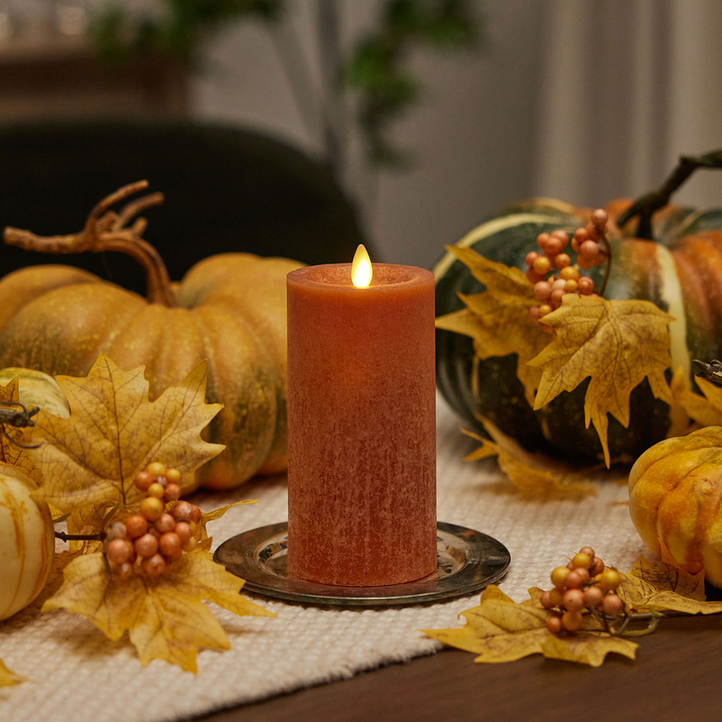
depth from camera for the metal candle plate 30.4 in
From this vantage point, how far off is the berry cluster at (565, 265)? 34.7 in
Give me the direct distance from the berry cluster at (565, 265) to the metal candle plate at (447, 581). 8.5 in
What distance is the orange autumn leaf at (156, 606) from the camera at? 28.0 in
